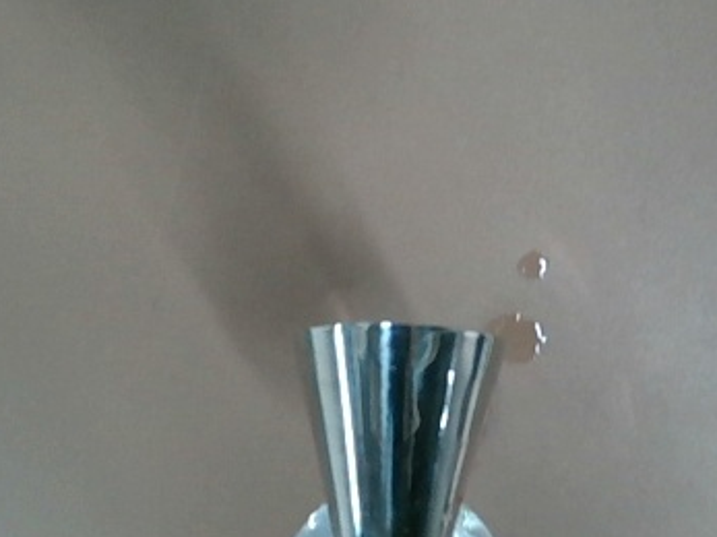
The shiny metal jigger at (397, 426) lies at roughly 0.142 m from the camera.
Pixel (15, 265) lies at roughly 0.380 m from the camera.
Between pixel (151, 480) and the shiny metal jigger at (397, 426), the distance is 0.299 m.
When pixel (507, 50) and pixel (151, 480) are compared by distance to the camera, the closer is pixel (507, 50).
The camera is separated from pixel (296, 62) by 0.334 m.
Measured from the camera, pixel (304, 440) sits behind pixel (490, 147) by 0.056 m.
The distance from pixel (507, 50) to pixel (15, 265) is 0.238 m.
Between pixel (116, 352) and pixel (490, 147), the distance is 0.198 m.
